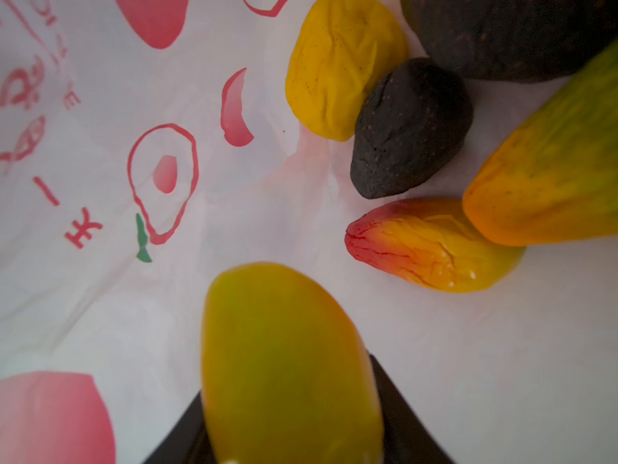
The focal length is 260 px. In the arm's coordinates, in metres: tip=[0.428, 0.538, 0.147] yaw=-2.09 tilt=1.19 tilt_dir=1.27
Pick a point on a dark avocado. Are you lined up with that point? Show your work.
Dark avocado: at (409, 128)
Going straight down, the gripper lands at: (459, 290)
Error right in the picture: about -0.050 m
Error up in the picture: about 0.054 m
Picture right, in the arm's axes = (cos(yaw), sin(yaw)) = (cos(-2.09), sin(-2.09)) = (-0.496, -0.868)
Picture up, in the arm's axes = (-sin(yaw), cos(yaw)) = (0.868, -0.496)
Move = error right * picture right + error up * picture up = -0.050 * (-0.496, -0.868) + 0.054 * (0.868, -0.496) = (0.072, 0.017) m
Target = tip + move = (0.428, 0.538) + (0.072, 0.017) = (0.500, 0.555) m
Length of the move = sqrt(0.072^2 + 0.017^2) = 0.074 m
Lined up (within 0.02 m)? 0.074 >= 0.02, so no
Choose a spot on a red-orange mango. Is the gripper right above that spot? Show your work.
Red-orange mango: at (429, 244)
Going straight down, the gripper lands at: (459, 290)
Error right in the picture: about -0.019 m
Error up in the picture: about 0.011 m
Picture right, in the arm's axes = (cos(yaw), sin(yaw)) = (cos(-2.09), sin(-2.09)) = (-0.496, -0.868)
Picture up, in the arm's axes = (-sin(yaw), cos(yaw)) = (0.868, -0.496)
Move = error right * picture right + error up * picture up = -0.019 * (-0.496, -0.868) + 0.011 * (0.868, -0.496) = (0.019, 0.011) m
Target = tip + move = (0.428, 0.538) + (0.019, 0.011) = (0.447, 0.549) m
Length of the move = sqrt(0.019^2 + 0.011^2) = 0.022 m
Lined up (within 0.02 m)? 0.022 >= 0.02, so no
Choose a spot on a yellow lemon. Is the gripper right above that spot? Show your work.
Yellow lemon: at (340, 68)
Going straight down, the gripper lands at: (459, 290)
Error right in the picture: about -0.098 m
Error up in the picture: about 0.071 m
Picture right, in the arm's axes = (cos(yaw), sin(yaw)) = (cos(-2.09), sin(-2.09)) = (-0.496, -0.868)
Picture up, in the arm's axes = (-sin(yaw), cos(yaw)) = (0.868, -0.496)
Move = error right * picture right + error up * picture up = -0.098 * (-0.496, -0.868) + 0.071 * (0.868, -0.496) = (0.110, 0.050) m
Target = tip + move = (0.428, 0.538) + (0.110, 0.050) = (0.538, 0.588) m
Length of the move = sqrt(0.110^2 + 0.050^2) = 0.121 m
Lined up (within 0.02 m)? 0.121 >= 0.02, so no
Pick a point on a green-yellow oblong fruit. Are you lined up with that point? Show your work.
Green-yellow oblong fruit: at (586, 161)
Going straight down, the gripper lands at: (459, 290)
Error right in the picture: about 0.013 m
Error up in the picture: about 0.068 m
Picture right, in the arm's axes = (cos(yaw), sin(yaw)) = (cos(-2.09), sin(-2.09)) = (-0.496, -0.868)
Picture up, in the arm's axes = (-sin(yaw), cos(yaw)) = (0.868, -0.496)
Move = error right * picture right + error up * picture up = 0.013 * (-0.496, -0.868) + 0.068 * (0.868, -0.496) = (0.053, -0.045) m
Target = tip + move = (0.428, 0.538) + (0.053, -0.045) = (0.481, 0.493) m
Length of the move = sqrt(0.053^2 + (-0.045)^2) = 0.070 m
Lined up (within 0.02 m)? 0.070 >= 0.02, so no
